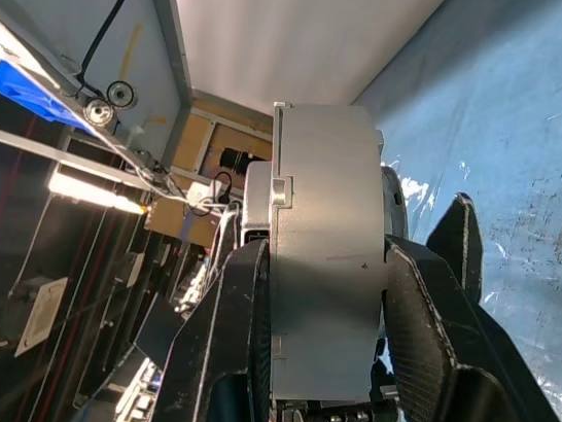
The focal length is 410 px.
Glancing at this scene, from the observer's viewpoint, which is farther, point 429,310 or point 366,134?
point 366,134

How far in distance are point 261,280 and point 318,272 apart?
0.02 m

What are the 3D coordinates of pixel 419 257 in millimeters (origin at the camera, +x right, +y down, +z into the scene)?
(27, 9, 78)

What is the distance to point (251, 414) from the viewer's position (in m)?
0.06

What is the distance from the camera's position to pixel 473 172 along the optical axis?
1.099 feet

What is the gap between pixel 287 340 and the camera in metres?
0.10

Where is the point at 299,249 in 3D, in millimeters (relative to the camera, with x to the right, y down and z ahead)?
(4, 8, 89)

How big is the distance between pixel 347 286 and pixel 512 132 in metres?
0.28

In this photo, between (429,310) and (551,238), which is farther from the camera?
(551,238)

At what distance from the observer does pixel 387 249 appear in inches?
3.52

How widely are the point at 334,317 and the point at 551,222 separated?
0.669 feet

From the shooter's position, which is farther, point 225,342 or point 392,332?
point 392,332

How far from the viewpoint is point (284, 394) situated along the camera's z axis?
4.15 inches

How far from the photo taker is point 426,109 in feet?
1.62

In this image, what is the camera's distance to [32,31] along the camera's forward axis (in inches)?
15.28

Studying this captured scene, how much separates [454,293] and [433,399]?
0.058ft

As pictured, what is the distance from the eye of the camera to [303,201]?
9.3 cm

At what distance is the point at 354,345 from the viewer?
9.6 centimetres

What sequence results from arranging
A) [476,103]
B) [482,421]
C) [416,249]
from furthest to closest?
[476,103] > [416,249] > [482,421]

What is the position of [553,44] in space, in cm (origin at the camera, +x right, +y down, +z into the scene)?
(19.9, -12.1, 29.5)

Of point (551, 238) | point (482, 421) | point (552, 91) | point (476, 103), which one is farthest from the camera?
point (476, 103)

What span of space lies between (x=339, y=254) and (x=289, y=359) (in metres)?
0.03

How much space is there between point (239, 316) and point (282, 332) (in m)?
0.03
